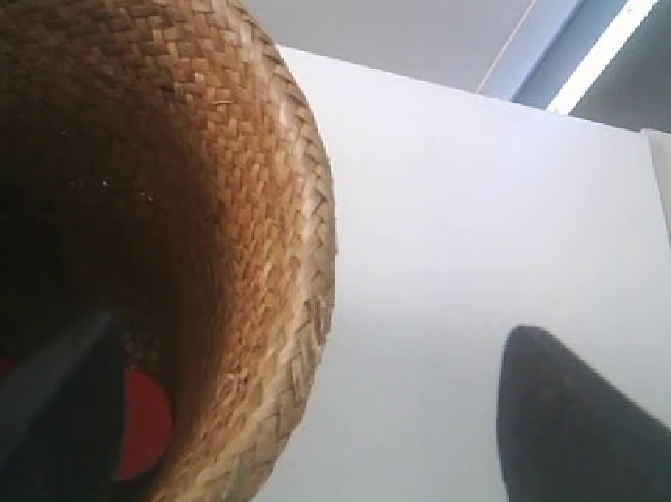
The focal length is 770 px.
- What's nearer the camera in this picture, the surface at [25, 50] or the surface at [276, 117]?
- The surface at [276, 117]
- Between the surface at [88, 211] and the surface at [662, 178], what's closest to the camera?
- The surface at [88, 211]
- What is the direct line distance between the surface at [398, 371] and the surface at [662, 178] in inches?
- 12.1 in
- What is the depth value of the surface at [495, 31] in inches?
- 44.0 in
